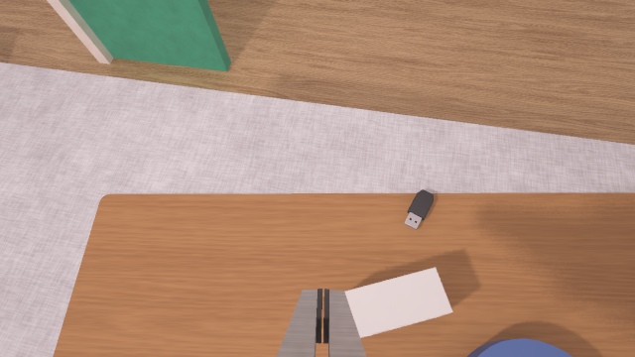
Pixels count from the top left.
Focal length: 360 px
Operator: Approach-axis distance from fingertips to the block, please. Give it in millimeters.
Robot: 82 mm
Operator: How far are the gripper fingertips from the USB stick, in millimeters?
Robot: 187 mm
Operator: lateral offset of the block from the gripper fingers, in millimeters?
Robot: 54 mm to the right
